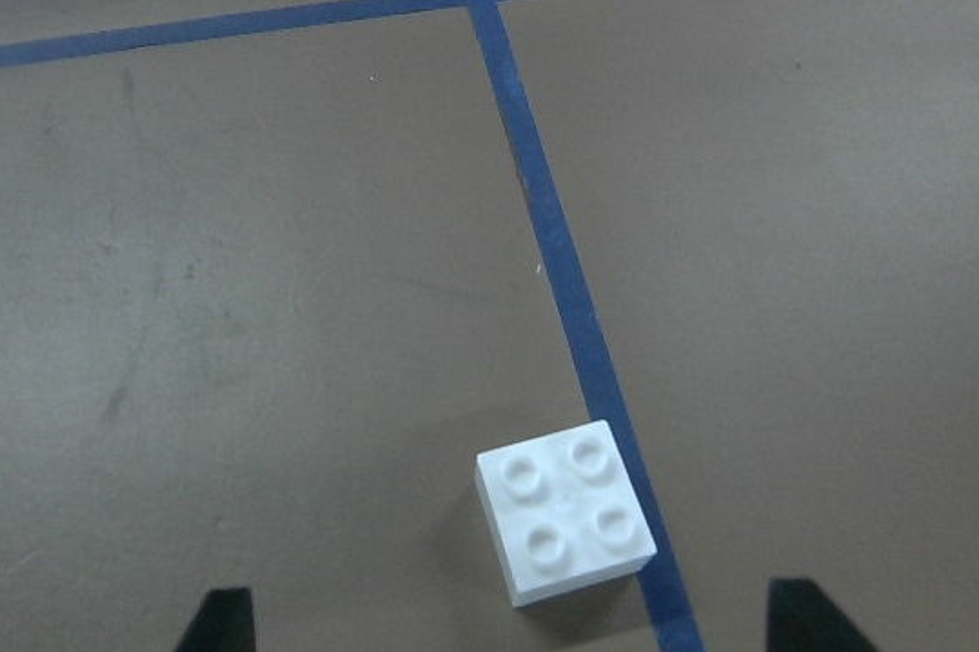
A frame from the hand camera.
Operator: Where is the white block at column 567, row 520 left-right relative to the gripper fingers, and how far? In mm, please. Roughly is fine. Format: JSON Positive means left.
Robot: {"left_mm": -15}
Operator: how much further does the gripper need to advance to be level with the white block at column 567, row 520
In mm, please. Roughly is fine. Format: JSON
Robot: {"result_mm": 26}
